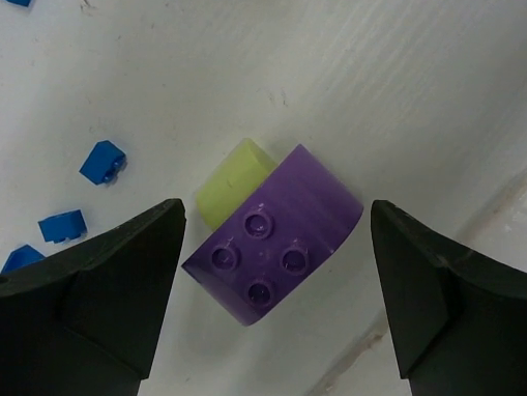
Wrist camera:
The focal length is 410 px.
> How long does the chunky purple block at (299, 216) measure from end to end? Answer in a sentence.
Lengthwise, the chunky purple block at (299, 216) comes in at around 5.6 centimeters.
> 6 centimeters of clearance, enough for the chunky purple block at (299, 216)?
Yes
